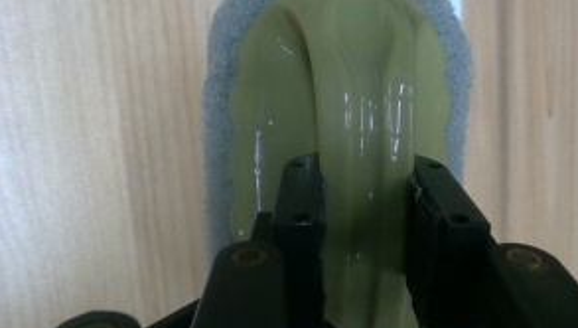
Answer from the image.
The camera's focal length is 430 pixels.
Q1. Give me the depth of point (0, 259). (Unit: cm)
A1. 15.8 centimetres

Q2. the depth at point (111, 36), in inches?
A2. 6.5 inches

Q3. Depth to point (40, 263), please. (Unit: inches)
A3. 6.4 inches

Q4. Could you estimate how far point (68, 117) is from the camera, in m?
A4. 0.162 metres

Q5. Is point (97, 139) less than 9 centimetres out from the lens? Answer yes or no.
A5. No

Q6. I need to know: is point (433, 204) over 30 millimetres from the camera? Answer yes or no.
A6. Yes

